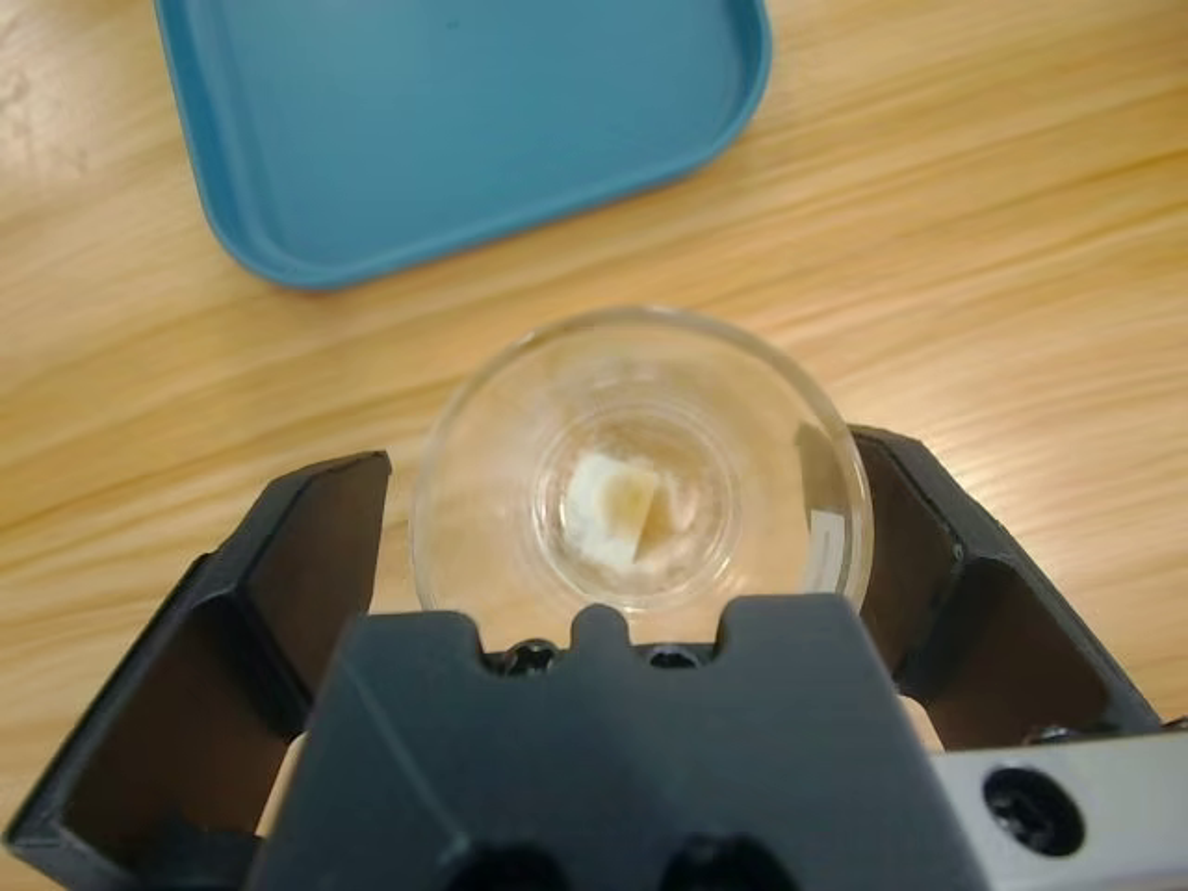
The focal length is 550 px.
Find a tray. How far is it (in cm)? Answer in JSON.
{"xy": [374, 138], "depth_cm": 16.7}
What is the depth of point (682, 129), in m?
0.158
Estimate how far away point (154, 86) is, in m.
0.174
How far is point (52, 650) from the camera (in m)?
0.188
